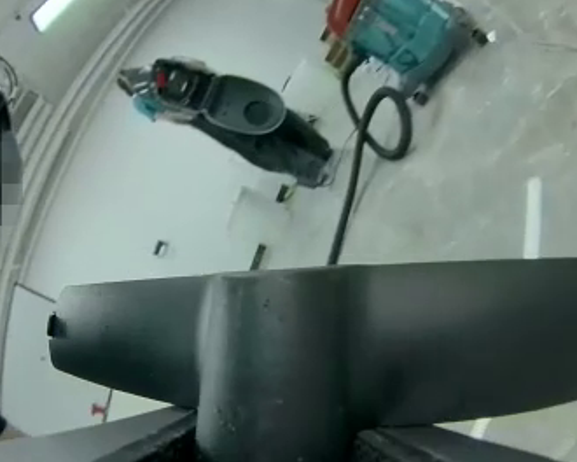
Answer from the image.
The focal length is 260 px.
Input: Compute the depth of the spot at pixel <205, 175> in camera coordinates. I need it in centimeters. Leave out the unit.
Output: 305
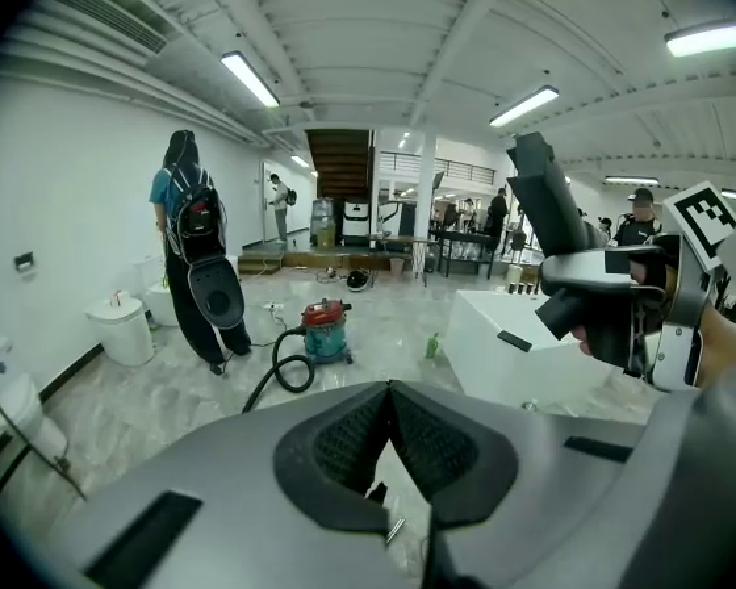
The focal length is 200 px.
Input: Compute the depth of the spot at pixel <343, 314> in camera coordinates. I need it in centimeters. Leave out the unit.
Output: 151
